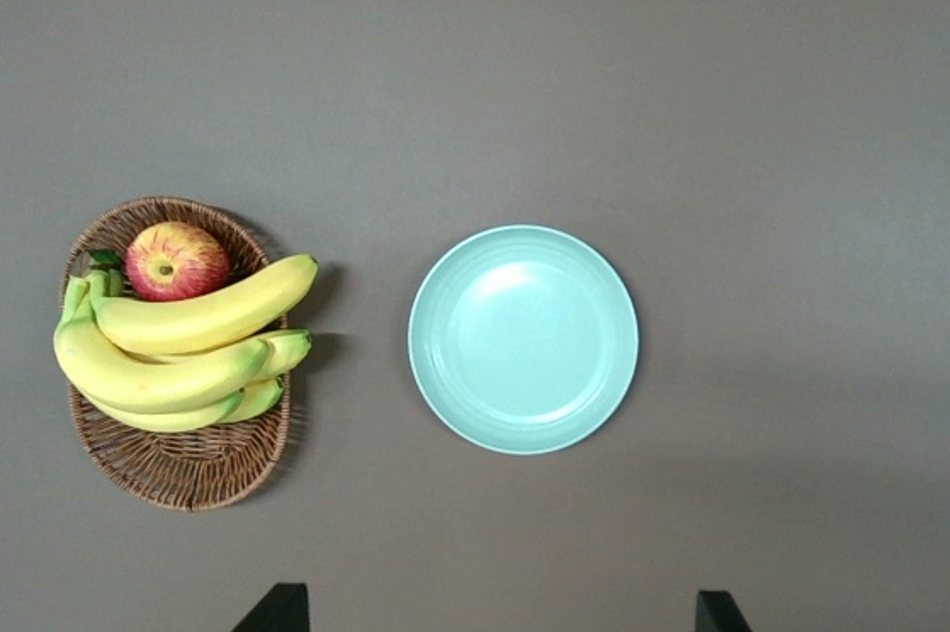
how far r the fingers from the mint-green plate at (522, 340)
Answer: Estimated at 17.1 in.
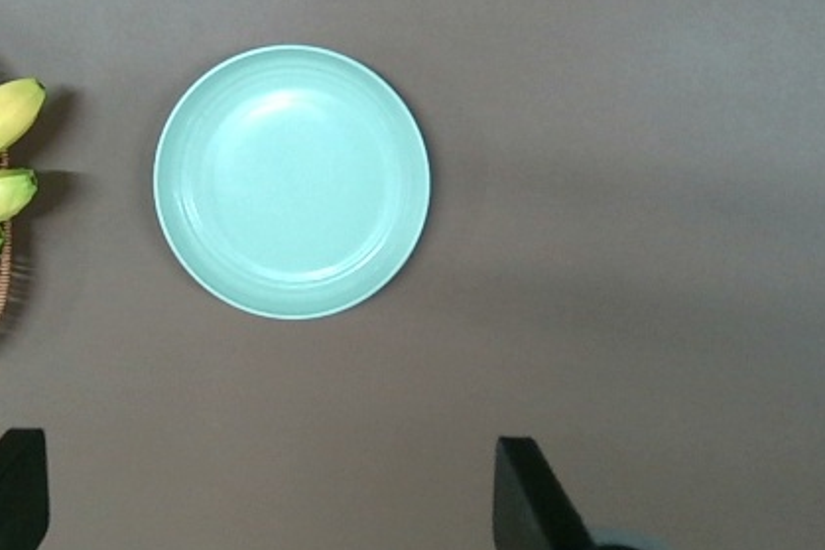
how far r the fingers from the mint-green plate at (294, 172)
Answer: Estimated at 16.2 in.
